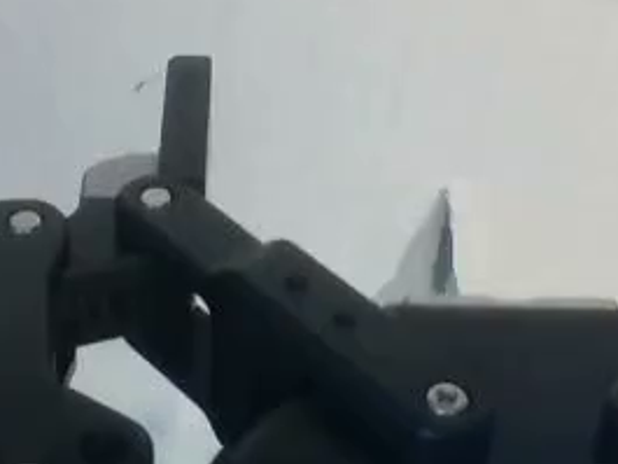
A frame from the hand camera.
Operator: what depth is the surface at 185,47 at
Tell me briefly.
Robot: The range from the camera to the surface at 185,47 is 63.9cm.
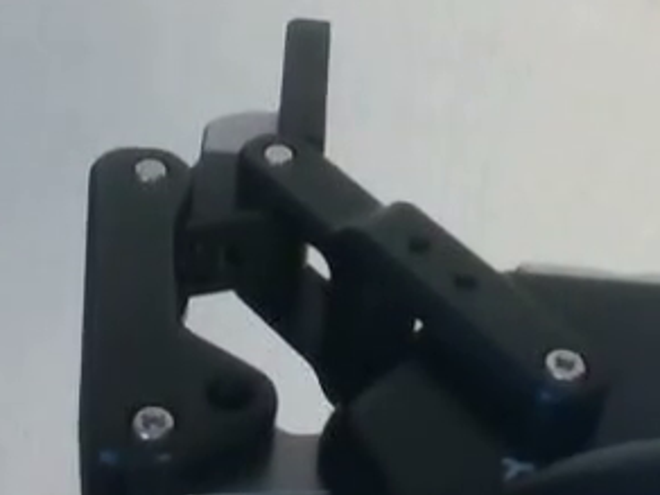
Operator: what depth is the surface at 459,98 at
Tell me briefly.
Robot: The range from the camera to the surface at 459,98 is 52.4cm.
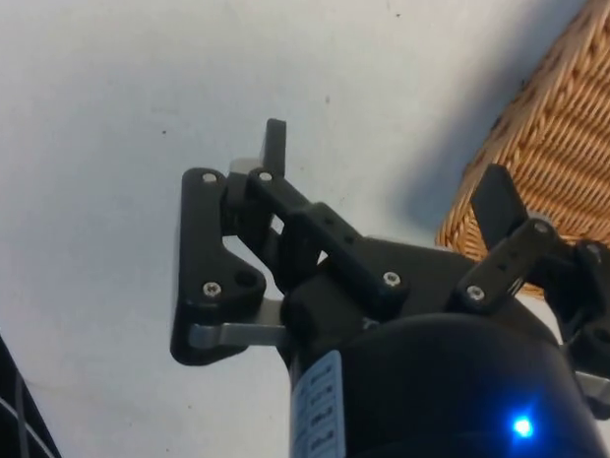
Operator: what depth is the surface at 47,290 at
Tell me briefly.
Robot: The range from the camera to the surface at 47,290 is 51.2cm.
